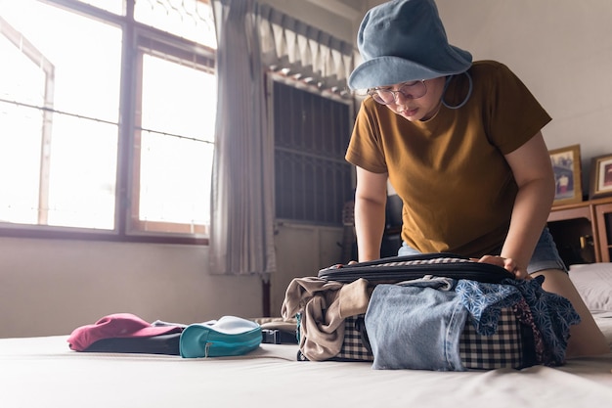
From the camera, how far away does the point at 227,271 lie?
3.53m

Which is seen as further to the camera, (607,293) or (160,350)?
(607,293)

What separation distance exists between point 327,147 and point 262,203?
95cm

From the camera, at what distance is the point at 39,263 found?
9.39ft

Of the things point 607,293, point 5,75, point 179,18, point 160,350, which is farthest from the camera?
point 179,18

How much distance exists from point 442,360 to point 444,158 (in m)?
0.53

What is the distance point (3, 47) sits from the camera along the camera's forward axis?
2.94m

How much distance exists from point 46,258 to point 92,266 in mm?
258

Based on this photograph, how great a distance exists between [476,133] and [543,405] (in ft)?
2.27

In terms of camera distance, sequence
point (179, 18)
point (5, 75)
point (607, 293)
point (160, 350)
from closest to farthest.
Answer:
point (160, 350) → point (607, 293) → point (5, 75) → point (179, 18)

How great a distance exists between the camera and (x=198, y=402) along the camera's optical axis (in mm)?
708

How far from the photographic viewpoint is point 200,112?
12.4 feet

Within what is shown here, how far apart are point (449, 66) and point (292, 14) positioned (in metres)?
3.40

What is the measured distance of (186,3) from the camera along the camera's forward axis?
148 inches

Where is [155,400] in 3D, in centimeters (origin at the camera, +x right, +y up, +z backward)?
(-21, -28, -73)

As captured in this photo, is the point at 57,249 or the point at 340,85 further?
the point at 340,85

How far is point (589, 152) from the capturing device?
10.1ft

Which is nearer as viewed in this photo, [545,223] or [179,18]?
[545,223]

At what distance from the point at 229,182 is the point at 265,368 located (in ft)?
8.61

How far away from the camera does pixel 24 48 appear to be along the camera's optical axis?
303 centimetres

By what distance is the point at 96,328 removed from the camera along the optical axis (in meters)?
1.40

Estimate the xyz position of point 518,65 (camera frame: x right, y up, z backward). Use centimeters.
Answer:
(144, 94, -350)

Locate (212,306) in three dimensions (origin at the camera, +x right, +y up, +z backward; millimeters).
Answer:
(-640, -704, -3547)
